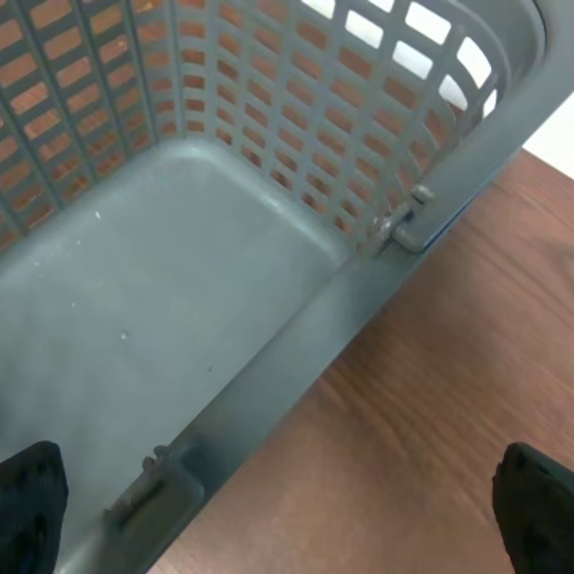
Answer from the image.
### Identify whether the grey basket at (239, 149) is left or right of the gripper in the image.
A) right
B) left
B

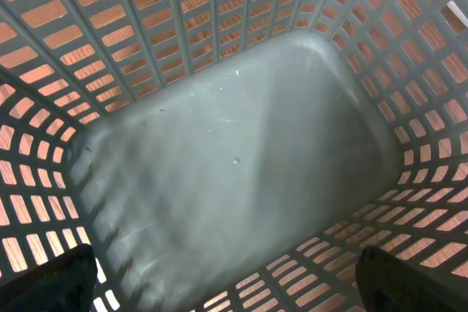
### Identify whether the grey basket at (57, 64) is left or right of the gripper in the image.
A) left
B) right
A

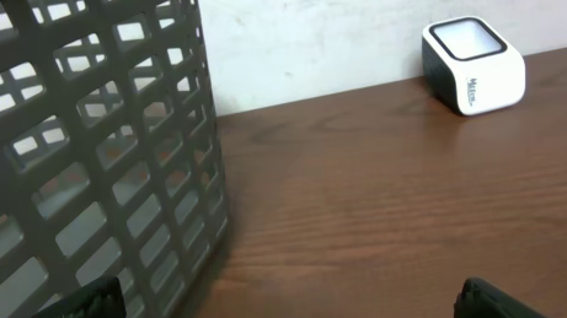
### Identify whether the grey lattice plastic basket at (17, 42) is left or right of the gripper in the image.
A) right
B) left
B

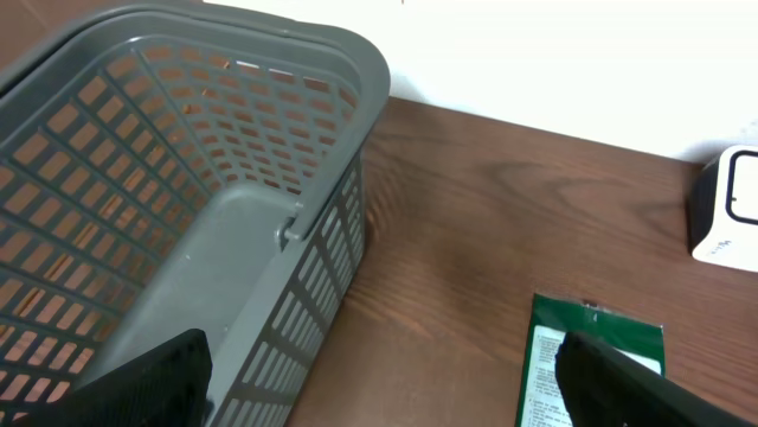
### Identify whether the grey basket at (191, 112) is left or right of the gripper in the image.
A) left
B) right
A

